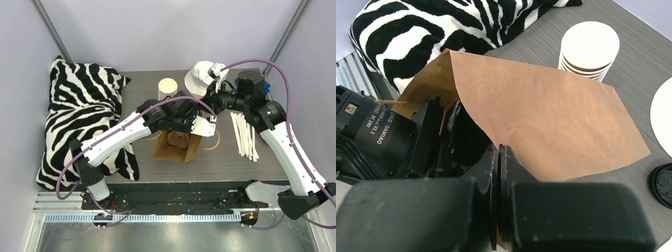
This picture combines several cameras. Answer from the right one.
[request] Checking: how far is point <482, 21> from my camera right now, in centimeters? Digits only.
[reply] 51.9
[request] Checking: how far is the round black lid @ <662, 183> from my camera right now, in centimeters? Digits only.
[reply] 41.0
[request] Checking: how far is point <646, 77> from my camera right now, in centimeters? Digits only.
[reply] 50.9
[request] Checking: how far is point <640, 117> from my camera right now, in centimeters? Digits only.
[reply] 48.0
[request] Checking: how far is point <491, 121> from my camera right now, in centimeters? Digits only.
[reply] 15.4
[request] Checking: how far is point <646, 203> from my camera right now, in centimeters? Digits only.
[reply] 42.1
